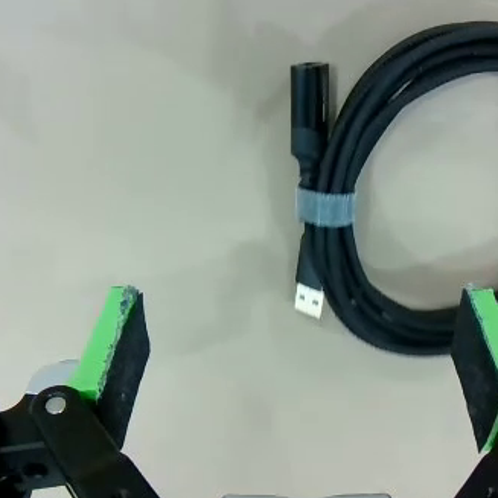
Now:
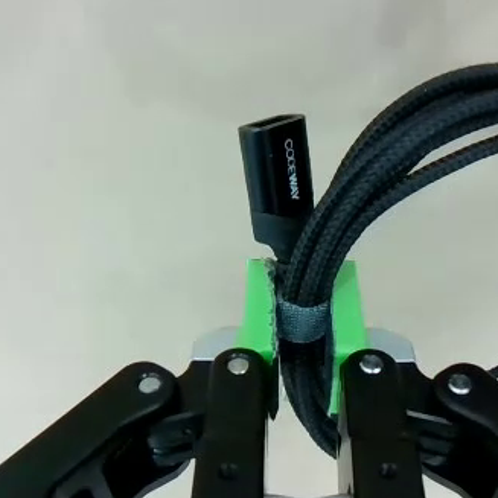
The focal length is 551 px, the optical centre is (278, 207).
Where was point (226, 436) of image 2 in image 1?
on the gripper
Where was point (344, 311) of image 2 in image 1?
moved
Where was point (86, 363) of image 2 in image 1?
out of view
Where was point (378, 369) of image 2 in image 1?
on the gripper
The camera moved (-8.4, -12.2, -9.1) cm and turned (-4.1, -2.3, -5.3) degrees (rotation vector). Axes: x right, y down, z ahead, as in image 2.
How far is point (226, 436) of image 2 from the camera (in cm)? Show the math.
In image 1: it moves with the camera, so can't triangulate
Depth by eye ~ 9.0 cm
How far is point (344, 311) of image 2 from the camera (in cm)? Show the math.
In image 1: it moved, so can't triangulate
Depth by eye ~ 12.9 cm
